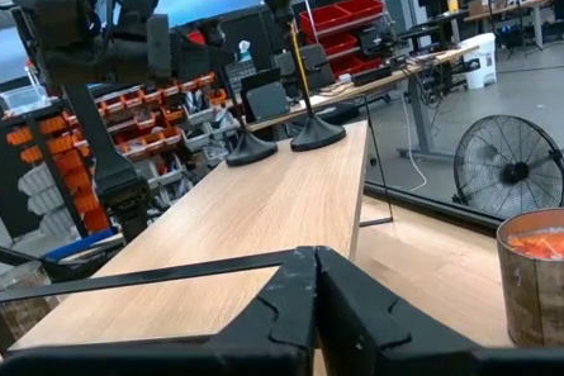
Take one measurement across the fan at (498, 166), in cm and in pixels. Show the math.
True size ≈ 46.0 cm
Endpoints: (454, 172), (562, 158)
Size in the image = √((562 - 454)² + (172 - 158)²) = 109 px
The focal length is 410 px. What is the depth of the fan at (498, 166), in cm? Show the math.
Depth = focal length × true size / size in the image = 410 × 46.0 / 109 = 173.0 cm
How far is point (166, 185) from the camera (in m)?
2.81
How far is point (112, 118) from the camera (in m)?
2.54
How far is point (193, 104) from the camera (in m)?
2.56
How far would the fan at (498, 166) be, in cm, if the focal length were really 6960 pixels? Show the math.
Depth = focal length × true size / size in the image = 6960 × 46.0 / 109 = 2937.2 cm
